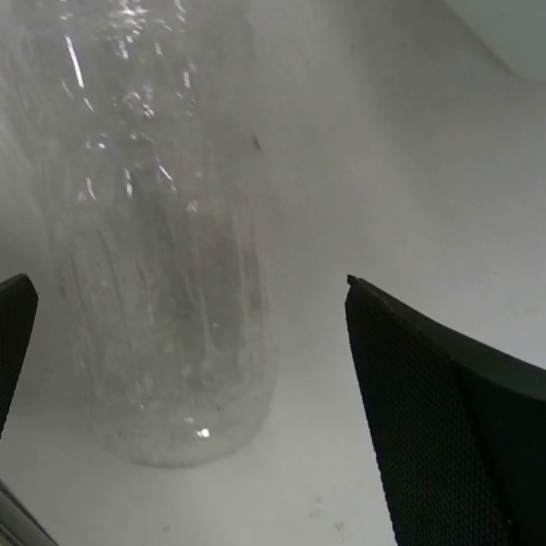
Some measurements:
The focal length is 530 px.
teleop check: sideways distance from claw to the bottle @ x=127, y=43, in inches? left 0.8
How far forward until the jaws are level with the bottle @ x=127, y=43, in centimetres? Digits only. 6.9
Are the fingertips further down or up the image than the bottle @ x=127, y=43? down
